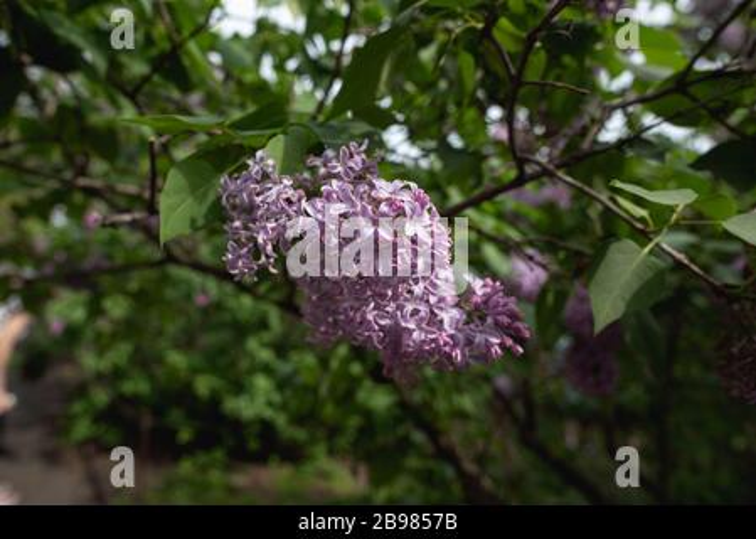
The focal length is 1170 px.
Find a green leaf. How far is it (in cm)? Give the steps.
Position in the image: (194, 189)
Opposite edges: (160, 243), (224, 147)
Span in the image = √((224 - 160)² + (243 - 147)²) = 115 px
Physical span ≈ 5.2 cm
Depth = focal length × physical span / span in the image = 1170 × 5.2 / 115 = 52.9 cm
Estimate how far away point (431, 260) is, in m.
0.502
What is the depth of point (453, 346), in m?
0.525
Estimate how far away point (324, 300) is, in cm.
53.6
